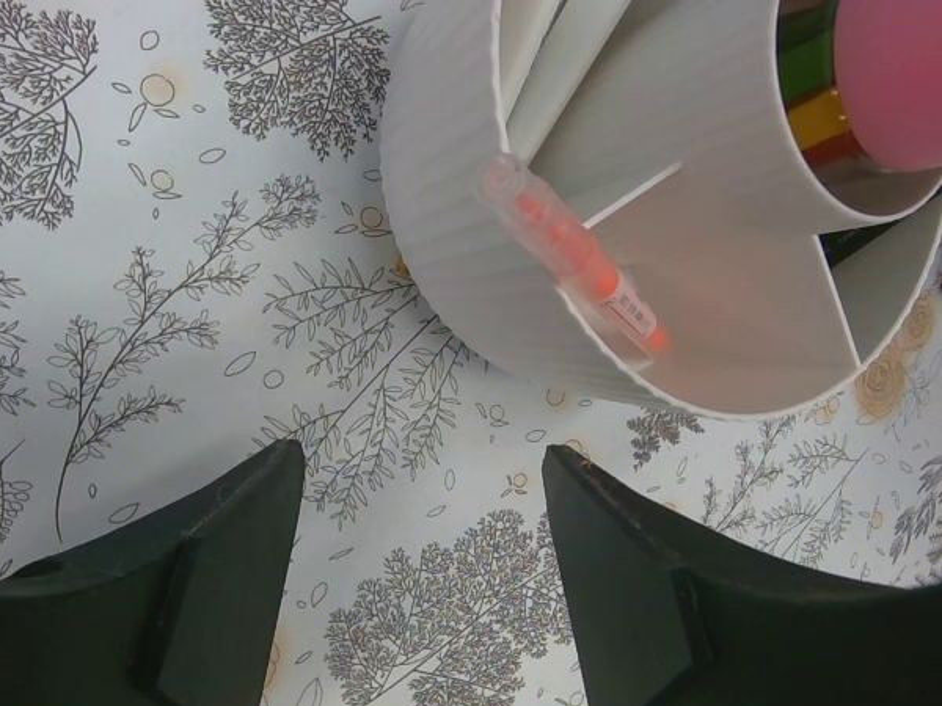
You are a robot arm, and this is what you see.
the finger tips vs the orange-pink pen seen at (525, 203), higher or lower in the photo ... lower
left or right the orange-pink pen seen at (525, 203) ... right
